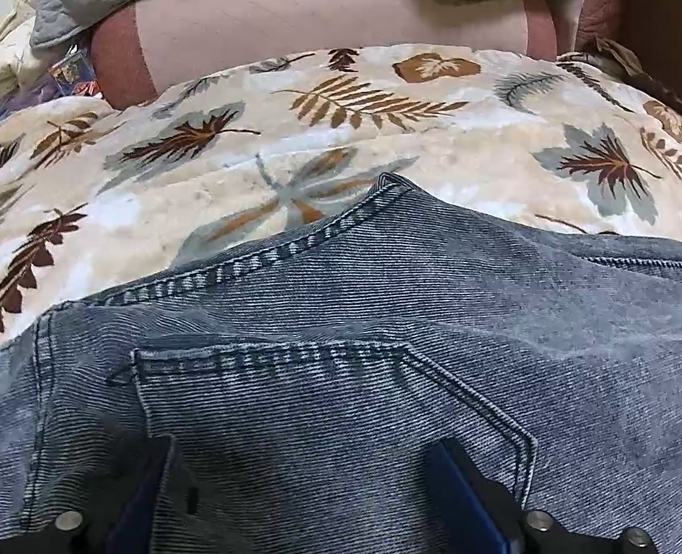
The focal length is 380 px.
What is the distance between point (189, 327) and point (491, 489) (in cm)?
11.1

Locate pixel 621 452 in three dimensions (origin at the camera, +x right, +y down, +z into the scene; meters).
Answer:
(0.106, 0.057, 0.102)

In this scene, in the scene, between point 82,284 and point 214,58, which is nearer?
point 82,284

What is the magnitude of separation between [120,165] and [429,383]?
0.330 metres

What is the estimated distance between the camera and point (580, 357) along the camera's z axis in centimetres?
13.0

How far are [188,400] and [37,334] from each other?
0.078 m

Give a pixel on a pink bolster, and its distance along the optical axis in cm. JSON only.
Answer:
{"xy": [302, 18], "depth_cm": 47.7}

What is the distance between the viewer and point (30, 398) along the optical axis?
103 mm

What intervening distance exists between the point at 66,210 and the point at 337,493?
30.6 cm

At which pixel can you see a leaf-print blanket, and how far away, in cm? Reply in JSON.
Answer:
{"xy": [239, 150], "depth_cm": 29.2}

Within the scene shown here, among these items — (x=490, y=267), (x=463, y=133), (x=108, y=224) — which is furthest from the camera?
(x=463, y=133)

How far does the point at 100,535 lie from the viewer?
0.166ft

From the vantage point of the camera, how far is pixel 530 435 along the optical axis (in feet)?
0.369

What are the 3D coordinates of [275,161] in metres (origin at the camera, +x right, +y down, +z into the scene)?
(-0.046, -0.086, 0.271)

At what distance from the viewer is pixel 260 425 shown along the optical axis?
11.1cm

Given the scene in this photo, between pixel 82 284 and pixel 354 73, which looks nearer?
pixel 82 284

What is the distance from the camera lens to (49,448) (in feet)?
0.291

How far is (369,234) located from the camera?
0.175 m

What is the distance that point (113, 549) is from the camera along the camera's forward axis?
50 mm
